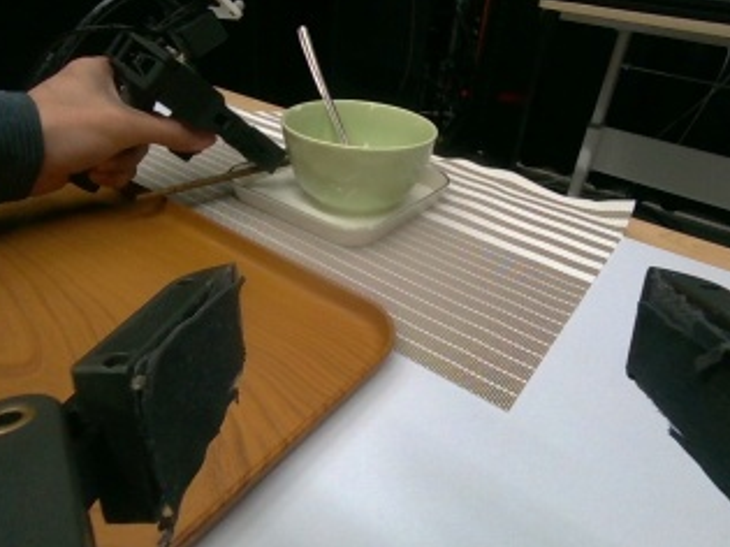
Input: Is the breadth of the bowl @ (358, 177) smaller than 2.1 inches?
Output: No.
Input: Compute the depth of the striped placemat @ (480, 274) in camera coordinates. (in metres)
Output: Approx. 0.350 metres.
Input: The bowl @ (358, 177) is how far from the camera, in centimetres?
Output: Approx. 36.2 centimetres.
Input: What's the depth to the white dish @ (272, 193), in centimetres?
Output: Approx. 42.0 centimetres.
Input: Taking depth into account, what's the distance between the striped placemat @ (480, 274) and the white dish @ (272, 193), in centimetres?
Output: Approx. 18.8 centimetres.
